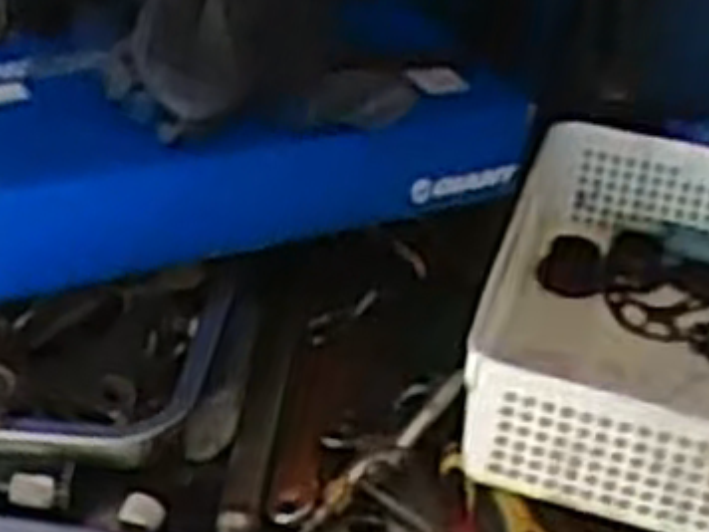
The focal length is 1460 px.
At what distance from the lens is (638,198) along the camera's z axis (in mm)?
1033

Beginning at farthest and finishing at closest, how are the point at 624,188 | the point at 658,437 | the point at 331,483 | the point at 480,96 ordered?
the point at 624,188 → the point at 480,96 → the point at 331,483 → the point at 658,437

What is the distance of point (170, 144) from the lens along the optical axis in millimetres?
789

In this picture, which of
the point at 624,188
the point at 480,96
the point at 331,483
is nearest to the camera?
the point at 331,483

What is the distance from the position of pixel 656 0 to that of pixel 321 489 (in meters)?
0.624

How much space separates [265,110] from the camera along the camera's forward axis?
808mm

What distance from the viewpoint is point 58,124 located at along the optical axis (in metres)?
0.788

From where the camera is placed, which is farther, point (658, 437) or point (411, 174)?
point (411, 174)

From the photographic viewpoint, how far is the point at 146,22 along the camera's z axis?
782 mm

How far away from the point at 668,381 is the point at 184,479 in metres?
0.301

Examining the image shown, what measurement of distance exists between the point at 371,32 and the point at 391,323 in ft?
0.617

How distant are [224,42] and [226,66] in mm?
19

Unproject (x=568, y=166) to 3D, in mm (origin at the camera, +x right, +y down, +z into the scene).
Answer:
(146, -68, 1003)

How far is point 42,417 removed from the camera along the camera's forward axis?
73.1 centimetres

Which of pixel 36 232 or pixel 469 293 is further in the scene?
pixel 469 293

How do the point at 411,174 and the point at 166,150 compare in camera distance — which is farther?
the point at 411,174

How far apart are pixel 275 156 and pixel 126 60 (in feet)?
0.322

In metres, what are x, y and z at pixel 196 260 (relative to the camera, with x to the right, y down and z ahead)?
(-0.090, -0.003, 0.821)

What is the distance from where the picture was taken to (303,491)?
80.5 cm

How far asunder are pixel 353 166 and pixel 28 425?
9.60 inches

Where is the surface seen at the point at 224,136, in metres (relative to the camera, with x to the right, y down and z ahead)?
(-0.071, -0.071, 0.794)

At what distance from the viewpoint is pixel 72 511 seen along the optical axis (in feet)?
2.681

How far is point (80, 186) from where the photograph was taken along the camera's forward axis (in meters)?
0.761
